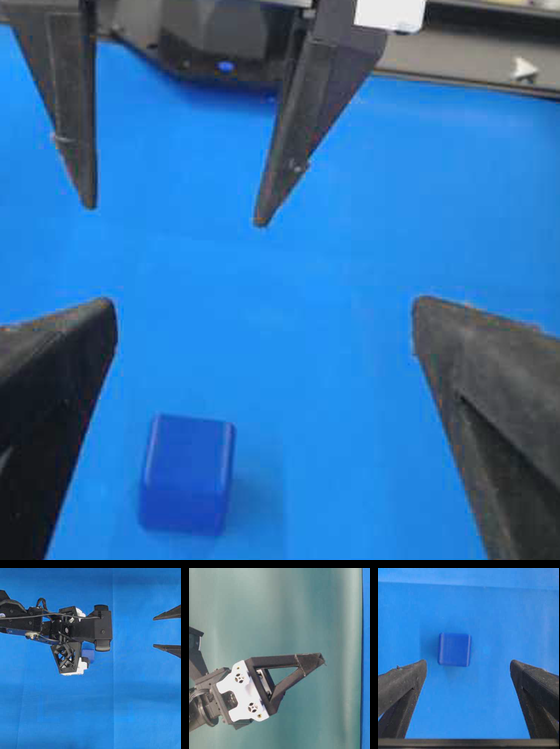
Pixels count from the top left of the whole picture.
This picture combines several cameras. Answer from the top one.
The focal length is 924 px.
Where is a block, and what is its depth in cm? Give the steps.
Pixel: (187, 472)
Edge pixels: (180, 532), (192, 418)
Span in pixels = sqrt((192 - 180)^2 + (532 - 418)^2) = 115 px
Real span ≈ 5.1 cm
Depth = focal length * real span / span in pixels = 924 * 5.1 / 115 = 41.0 cm
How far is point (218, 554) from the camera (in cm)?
42.2
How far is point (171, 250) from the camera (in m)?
0.579
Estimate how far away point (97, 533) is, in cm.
42.1
